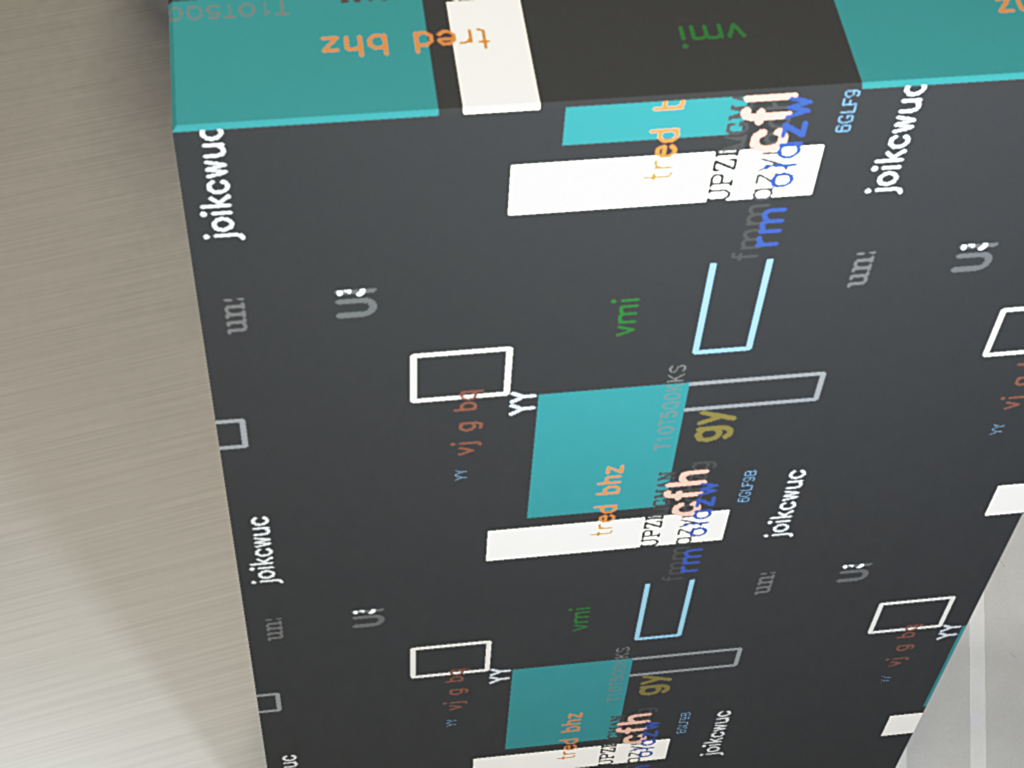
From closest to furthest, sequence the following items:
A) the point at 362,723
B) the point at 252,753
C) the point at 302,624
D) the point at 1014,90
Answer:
the point at 1014,90, the point at 302,624, the point at 362,723, the point at 252,753

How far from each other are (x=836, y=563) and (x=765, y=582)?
19 millimetres

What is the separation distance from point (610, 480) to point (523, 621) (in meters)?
0.066

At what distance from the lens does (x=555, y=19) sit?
1.103 ft

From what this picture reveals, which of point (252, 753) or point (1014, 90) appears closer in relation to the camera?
point (1014, 90)

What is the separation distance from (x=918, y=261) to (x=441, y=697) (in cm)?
19.9

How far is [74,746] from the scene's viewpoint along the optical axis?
58.5 centimetres

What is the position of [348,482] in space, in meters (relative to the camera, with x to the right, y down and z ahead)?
(-0.037, 0.022, 0.411)

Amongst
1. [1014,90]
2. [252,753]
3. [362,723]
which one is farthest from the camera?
[252,753]

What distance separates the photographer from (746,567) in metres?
0.466

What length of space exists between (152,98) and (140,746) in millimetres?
291

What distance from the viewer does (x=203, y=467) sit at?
65.0cm

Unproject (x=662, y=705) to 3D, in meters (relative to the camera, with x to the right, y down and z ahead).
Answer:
(0.043, 0.092, 0.525)

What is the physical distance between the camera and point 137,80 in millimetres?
763

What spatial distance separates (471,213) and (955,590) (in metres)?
0.213

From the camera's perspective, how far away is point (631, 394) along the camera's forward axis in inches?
15.66

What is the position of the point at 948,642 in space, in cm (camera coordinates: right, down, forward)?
(12.3, 7.3, 51.6)

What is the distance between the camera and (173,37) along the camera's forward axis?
0.329 metres

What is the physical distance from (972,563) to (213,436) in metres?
0.290

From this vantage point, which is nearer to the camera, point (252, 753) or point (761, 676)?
point (761, 676)

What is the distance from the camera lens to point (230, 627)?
0.613 m

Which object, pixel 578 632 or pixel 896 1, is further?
pixel 578 632

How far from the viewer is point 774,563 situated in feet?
1.531
